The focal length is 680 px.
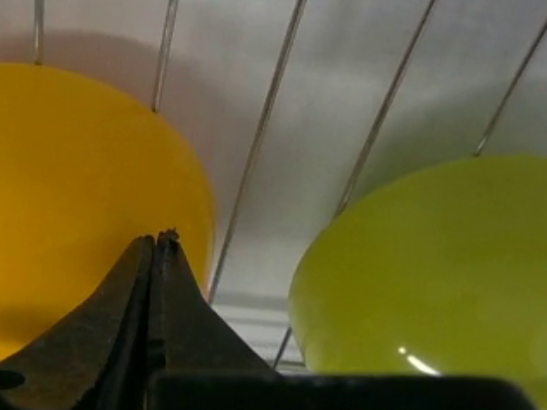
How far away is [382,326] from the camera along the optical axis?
0.185m

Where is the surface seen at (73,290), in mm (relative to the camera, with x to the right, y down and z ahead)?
(-43, 18, 142)

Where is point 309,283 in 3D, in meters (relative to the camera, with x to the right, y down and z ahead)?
(0.010, 0.023, 0.207)

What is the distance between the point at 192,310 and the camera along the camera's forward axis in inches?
4.01

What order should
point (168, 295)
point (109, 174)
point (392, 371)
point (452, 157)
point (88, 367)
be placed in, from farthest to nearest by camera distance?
point (452, 157) > point (392, 371) > point (109, 174) > point (168, 295) > point (88, 367)

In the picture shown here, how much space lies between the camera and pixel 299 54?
19.4 centimetres

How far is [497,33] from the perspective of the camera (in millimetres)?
198

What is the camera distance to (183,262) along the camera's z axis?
128 mm

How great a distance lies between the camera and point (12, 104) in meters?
0.152

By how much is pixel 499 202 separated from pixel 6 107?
0.127 meters

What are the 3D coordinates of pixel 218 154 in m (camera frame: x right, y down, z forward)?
(-0.018, -0.016, 0.214)

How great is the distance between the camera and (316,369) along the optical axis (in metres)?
0.207

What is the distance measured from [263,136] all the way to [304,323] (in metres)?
0.058

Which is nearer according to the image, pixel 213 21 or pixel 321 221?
pixel 213 21

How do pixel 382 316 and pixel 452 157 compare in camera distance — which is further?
pixel 452 157

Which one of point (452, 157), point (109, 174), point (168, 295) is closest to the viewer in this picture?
point (168, 295)

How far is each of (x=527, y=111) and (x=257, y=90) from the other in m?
0.084

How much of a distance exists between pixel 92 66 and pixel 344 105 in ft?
0.249

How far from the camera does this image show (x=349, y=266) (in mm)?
195

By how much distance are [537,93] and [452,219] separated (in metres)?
0.057

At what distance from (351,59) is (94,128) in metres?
0.079

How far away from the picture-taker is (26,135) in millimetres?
148

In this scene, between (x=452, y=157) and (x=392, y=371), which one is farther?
(x=452, y=157)
